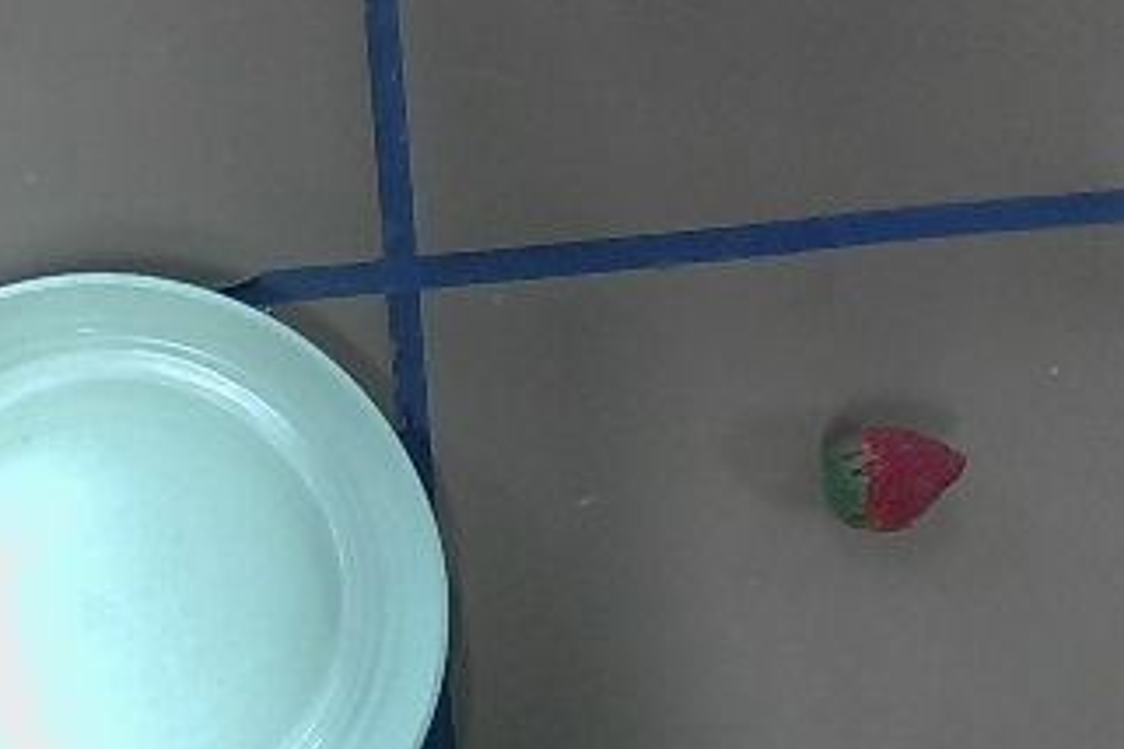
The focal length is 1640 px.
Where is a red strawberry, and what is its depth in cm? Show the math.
Position in the image: (887, 474)
Opposite edges: (824, 479), (954, 479)
Apparent span = 954 - 824 = 130 px
Physical span ≈ 3.6 cm
Distance from the camera = focal length * physical span / apparent span = 1640 * 3.6 / 130 = 45.4 cm
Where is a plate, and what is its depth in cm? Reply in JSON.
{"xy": [103, 582], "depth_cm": 48.6}
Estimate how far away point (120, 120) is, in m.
0.469
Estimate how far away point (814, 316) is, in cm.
49.3
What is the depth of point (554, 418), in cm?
49.2
